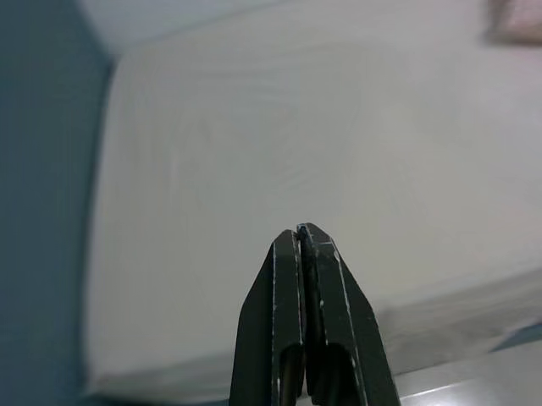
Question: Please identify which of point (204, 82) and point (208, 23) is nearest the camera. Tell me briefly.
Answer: Of point (208, 23) and point (204, 82), the one nearer the lens is point (204, 82).

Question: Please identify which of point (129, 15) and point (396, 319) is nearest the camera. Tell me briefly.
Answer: Of point (396, 319) and point (129, 15), the one nearer the lens is point (396, 319).

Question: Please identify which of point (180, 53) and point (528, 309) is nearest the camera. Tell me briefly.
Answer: Of point (528, 309) and point (180, 53), the one nearer the lens is point (528, 309).

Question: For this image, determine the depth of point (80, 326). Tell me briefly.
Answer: Relative to the camera, point (80, 326) sits at a depth of 0.453 meters.

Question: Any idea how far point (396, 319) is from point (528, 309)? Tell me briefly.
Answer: A string stretched from point (396, 319) to point (528, 309) would measure 0.184 meters.

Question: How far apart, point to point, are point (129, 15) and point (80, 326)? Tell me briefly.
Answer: As the crow flies, point (129, 15) to point (80, 326) is 0.741 meters.

